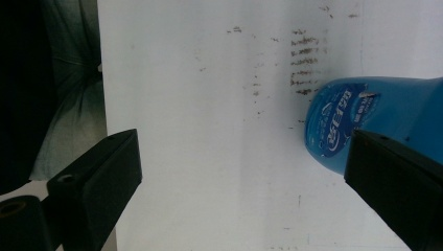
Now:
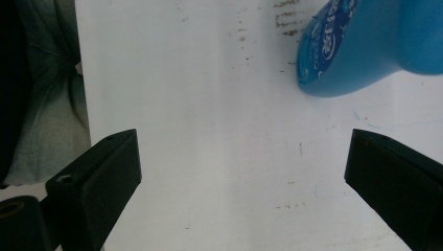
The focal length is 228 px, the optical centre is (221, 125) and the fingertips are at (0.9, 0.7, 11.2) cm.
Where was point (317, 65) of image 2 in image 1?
[321, 145]
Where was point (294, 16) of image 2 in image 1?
[310, 75]
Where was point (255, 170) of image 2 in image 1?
[254, 214]
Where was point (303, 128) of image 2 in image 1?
[304, 182]
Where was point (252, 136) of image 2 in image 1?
[255, 184]
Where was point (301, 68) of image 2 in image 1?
[308, 133]
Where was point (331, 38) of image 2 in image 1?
[336, 133]
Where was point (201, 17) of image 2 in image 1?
[218, 68]
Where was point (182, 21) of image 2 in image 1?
[199, 70]
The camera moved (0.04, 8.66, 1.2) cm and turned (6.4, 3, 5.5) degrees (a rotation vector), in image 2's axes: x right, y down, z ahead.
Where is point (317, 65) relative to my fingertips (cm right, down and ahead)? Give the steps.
In image 1: (321, 145)
Lens distortion: small
Without the rotation = (321, 145) rotated by (-6.4, -3, -5.5) degrees = (311, 161)
Disparity in y = 161 - 65 = 96 px
Pixels from centre = 161 - 125 = 36 px
Depth = (focal length × move down - pixels from centre × move ahead) / disparity = (228 × 8.66 - 36 × 1.2) / 96 = (1974.48 - 43.2) / 96 = 1931.28 / 96 = 20.1 cm
Right of the camera = (x - centre x) × depth / focal length = (317 - 221) × 20.1 / 228 = 8.5 cm
Down from the camera = (y - centre y) × depth / focal length = (65 - 125) × 20.1 / 228 = -5.3 cm
Offset = (right, down, depth) - fingertips = (8.5, -5.3, 20.1) - (0.9, 0.7, 11.2) = (7.6, -6.0, 8.9) cm
Would closing now pinch that exact spot? no
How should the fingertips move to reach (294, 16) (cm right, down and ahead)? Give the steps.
In image 1: (310, 75)
Lens distortion: small
Without the rotation = (310, 75) rotated by (-6.4, -3, -5.5) degrees = (291, 94)
Disparity in y = 94 - 16 = 78 px
Pixels from centre = 94 - 125 = -31 px
Depth = (focal length × move down - pixels from centre × move ahead) / disparity = (228 × 8.66 - (-31) × 1.2) / 78 = (1974.48 - (-37.2)) / 78 = 2011.68 / 78 = 25.8 cm
Right of the camera = (x - centre x) × depth / focal length = (294 - 221) × 25.8 / 228 = 8.3 cm
Down from the camera = (y - centre y) × depth / focal length = (16 - 125) × 25.8 / 228 = -12.3 cm
Offset = (right, down, depth) - fingertips = (8.3, -12.3, 25.8) - (0.9, 0.7, 11.2) = (7.4, -13.0, 14.6) cm
Would closing now pinch that exact spot? no
